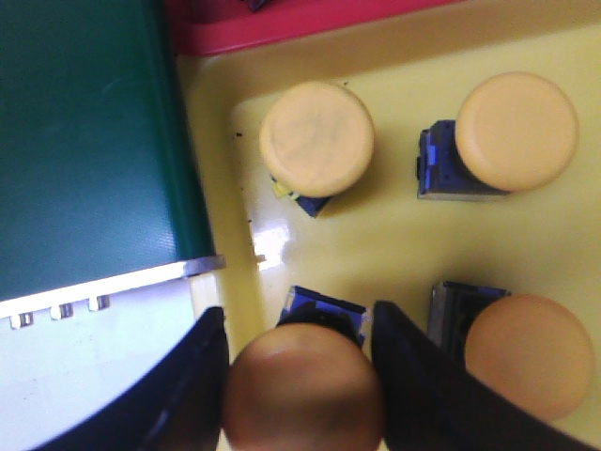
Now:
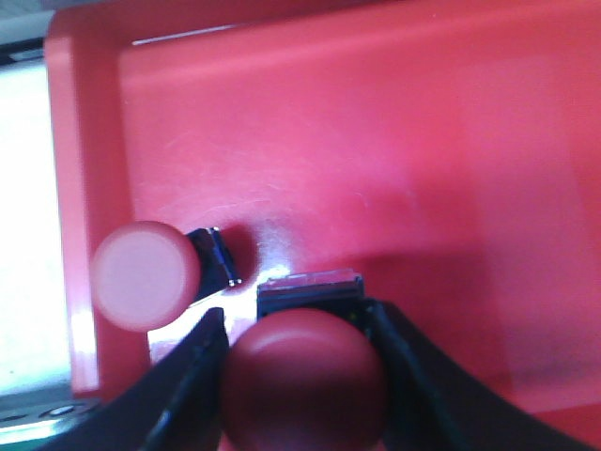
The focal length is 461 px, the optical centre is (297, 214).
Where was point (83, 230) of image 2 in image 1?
out of view
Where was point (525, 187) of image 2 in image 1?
out of view
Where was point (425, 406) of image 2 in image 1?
on the gripper
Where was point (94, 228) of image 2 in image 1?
out of view
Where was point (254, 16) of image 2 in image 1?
out of view
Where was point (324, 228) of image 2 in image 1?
out of view
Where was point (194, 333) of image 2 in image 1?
on the gripper
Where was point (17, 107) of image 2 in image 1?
out of view
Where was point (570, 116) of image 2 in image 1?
out of view
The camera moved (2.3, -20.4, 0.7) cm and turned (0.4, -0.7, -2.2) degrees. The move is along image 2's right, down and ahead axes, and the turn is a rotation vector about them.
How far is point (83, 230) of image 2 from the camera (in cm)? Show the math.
In image 1: out of view, so can't triangulate
Depth ≈ 21.5 cm
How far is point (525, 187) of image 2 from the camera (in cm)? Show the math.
In image 1: out of view, so can't triangulate
Depth ≈ 23.4 cm
